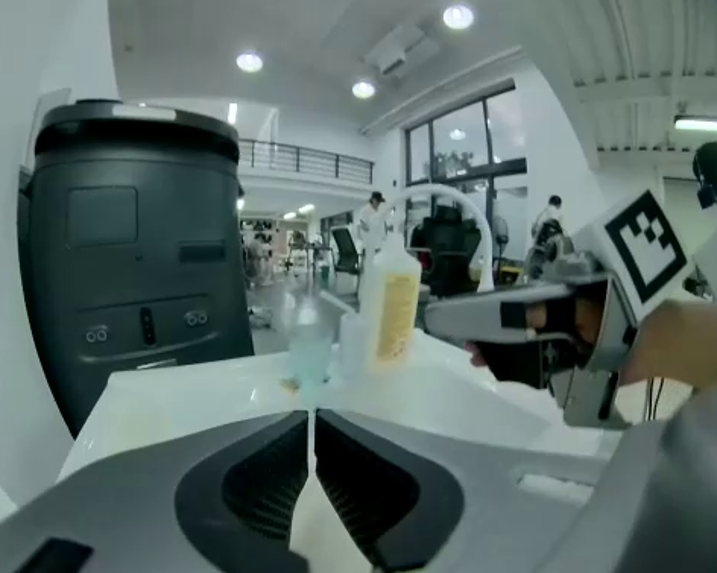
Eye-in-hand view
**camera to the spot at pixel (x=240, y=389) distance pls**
32.2 cm

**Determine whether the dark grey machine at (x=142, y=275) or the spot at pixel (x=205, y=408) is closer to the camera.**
The spot at pixel (x=205, y=408)

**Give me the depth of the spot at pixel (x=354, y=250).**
275.2 cm

